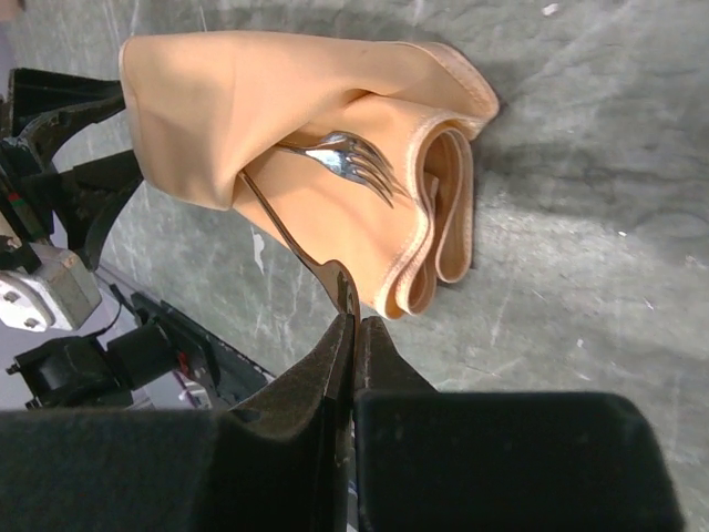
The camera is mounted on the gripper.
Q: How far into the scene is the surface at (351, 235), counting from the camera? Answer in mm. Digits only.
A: 229
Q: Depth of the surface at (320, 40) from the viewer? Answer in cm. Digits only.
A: 19.0
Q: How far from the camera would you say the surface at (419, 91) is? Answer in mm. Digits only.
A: 169
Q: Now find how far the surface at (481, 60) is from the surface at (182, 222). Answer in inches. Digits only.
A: 13.0
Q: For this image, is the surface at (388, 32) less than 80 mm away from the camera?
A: no
